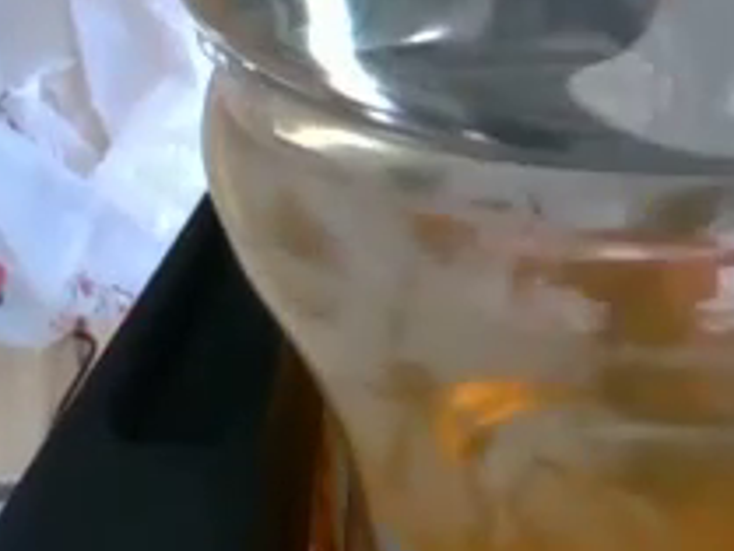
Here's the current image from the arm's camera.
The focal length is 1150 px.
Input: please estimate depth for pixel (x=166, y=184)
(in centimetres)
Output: ~66.7 cm
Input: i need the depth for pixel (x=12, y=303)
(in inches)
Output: ~20.2 in
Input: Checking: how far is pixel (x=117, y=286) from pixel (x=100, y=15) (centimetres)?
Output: ~22.3 cm
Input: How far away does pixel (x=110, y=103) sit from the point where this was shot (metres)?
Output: ~0.694 m
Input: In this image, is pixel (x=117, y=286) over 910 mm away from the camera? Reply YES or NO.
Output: NO
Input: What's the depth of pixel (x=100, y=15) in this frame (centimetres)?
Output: ~69.5 cm
